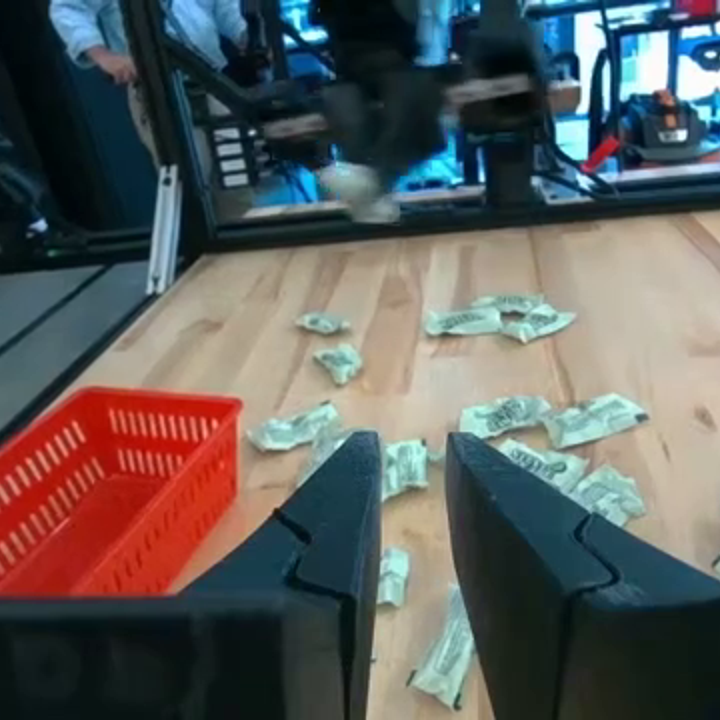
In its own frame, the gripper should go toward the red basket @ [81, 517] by 16.7 cm to the left and 15.4 cm down.
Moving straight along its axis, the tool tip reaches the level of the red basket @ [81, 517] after 21.0 cm.
